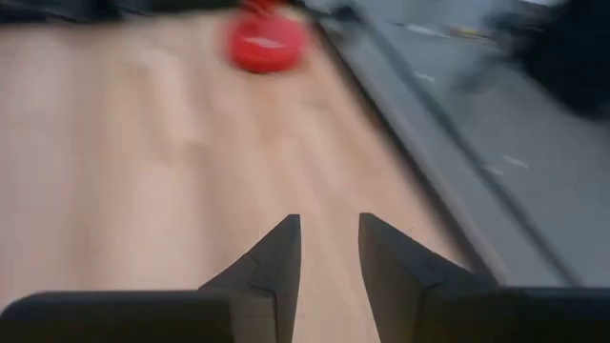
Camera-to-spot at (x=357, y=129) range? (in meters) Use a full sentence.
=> The spot at (x=357, y=129) appears at a camera distance of 0.46 meters.
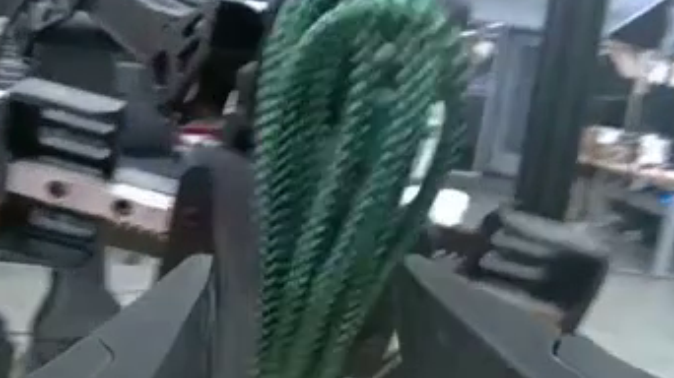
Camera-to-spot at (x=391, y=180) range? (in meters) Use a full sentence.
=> The spot at (x=391, y=180) appears at a camera distance of 0.10 meters.
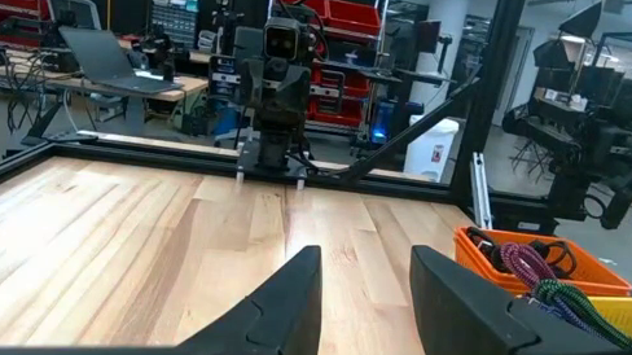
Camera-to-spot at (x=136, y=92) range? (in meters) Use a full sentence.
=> The spot at (x=136, y=92) appears at a camera distance of 1.86 meters.
